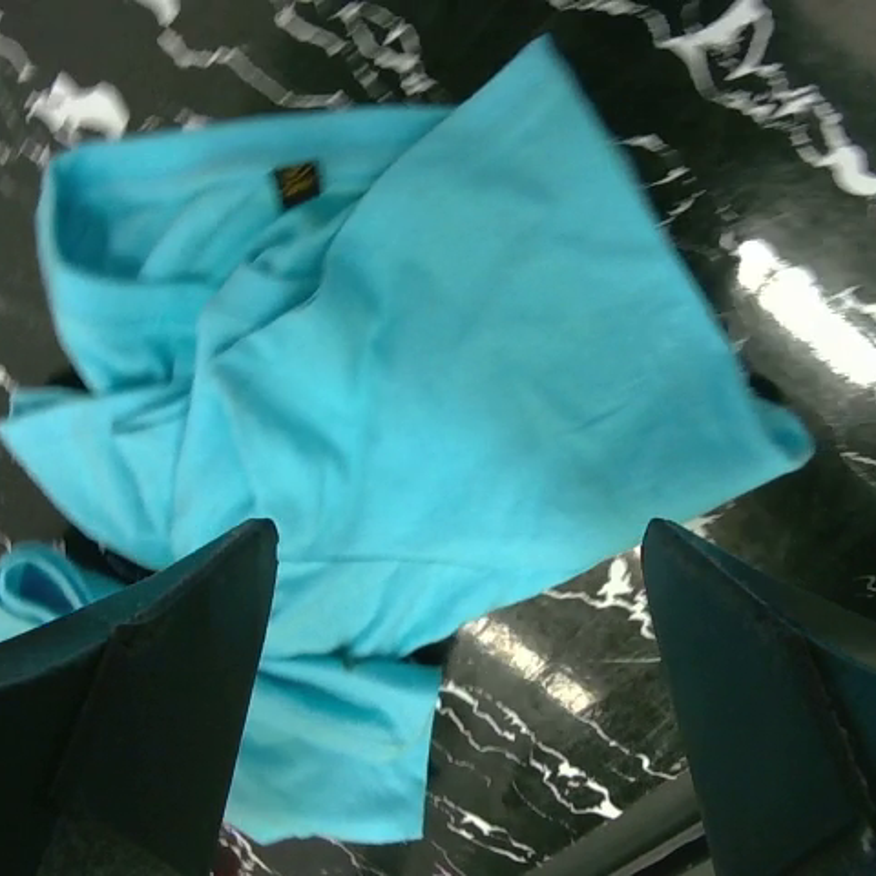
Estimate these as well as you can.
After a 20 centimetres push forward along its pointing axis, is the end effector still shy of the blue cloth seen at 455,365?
nope

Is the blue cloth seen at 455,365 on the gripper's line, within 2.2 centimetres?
nope

